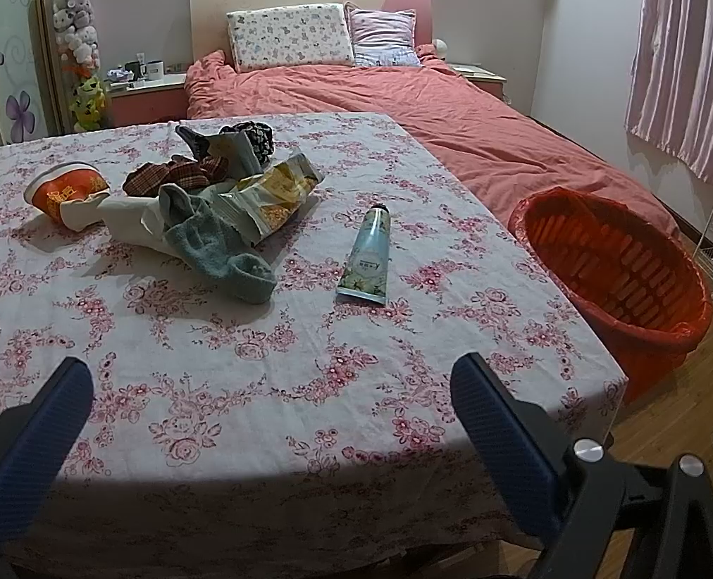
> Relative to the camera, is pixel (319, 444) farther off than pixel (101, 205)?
nope
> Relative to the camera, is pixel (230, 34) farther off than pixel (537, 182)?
yep
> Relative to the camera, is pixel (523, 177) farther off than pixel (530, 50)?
nope
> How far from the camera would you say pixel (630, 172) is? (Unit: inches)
95.6
